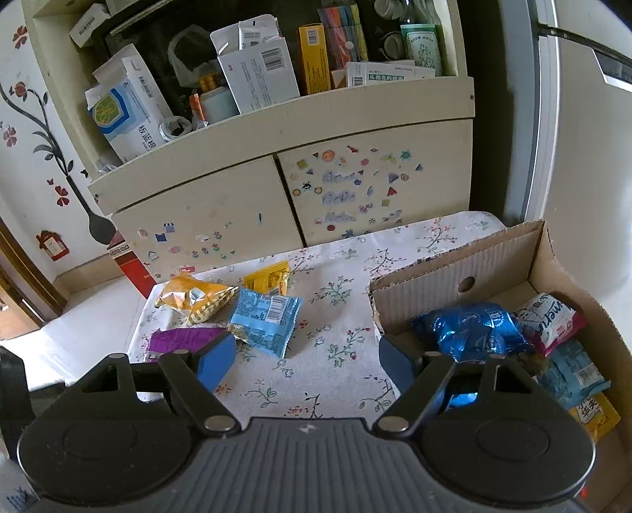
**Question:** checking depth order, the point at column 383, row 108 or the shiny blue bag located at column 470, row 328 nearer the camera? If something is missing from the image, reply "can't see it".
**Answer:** The shiny blue bag located at column 470, row 328

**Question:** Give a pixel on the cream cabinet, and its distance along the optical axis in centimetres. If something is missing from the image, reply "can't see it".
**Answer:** column 284, row 190, 37 cm

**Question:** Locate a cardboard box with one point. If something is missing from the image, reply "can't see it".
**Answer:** column 454, row 261

